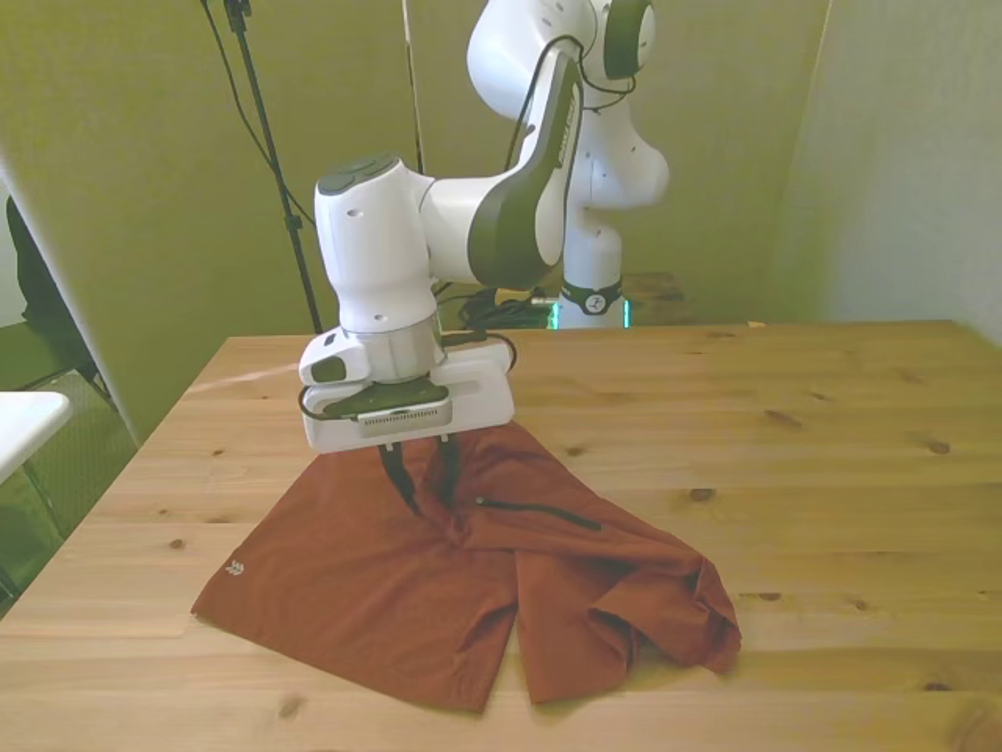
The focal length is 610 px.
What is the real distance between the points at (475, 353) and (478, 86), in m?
0.30
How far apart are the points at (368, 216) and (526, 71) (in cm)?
24.1
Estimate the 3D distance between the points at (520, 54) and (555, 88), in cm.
6.0
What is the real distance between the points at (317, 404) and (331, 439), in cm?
4.1
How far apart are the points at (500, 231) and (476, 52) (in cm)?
24.7
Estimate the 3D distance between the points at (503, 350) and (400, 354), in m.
0.10
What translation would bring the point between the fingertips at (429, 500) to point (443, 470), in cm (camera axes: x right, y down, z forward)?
1.8, -3.6, -2.9
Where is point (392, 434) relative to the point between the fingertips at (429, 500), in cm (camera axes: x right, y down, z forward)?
-2.9, -7.6, -6.2
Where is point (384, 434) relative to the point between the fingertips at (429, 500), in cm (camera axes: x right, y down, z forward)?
-3.7, -7.6, -6.3
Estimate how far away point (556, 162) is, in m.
0.55
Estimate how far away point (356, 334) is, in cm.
52.5
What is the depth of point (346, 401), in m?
0.57
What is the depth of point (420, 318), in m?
0.53
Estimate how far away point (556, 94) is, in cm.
56.9
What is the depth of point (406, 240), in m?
0.50
